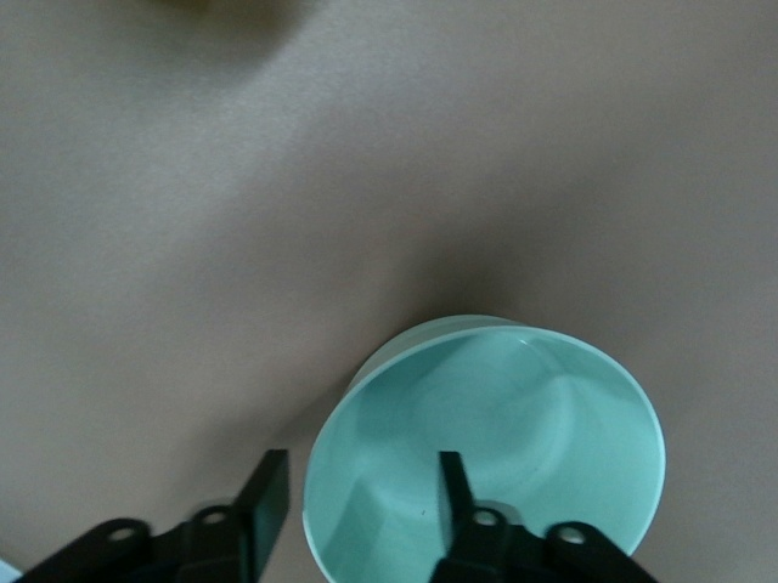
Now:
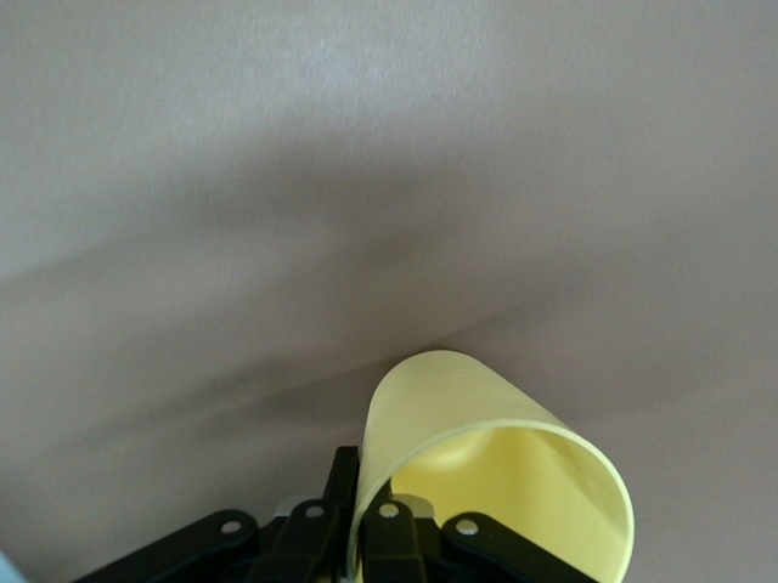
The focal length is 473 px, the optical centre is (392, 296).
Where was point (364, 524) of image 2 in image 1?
on the gripper
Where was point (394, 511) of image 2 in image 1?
on the gripper
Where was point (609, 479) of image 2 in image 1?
moved
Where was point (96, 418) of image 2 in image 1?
out of view
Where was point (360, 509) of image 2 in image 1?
on the gripper
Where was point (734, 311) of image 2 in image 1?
out of view
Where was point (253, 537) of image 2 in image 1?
on the gripper
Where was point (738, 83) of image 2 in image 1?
out of view
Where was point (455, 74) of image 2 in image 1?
out of view
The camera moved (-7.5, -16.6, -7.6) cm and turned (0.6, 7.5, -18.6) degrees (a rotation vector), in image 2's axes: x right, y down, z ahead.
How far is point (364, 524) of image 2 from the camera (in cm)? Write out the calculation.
Match in image 1: it moves with the camera, so can't triangulate
Depth ≈ 11.3 cm
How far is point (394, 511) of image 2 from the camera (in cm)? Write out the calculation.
Match in image 1: it moves with the camera, so can't triangulate
Depth ≈ 11.8 cm
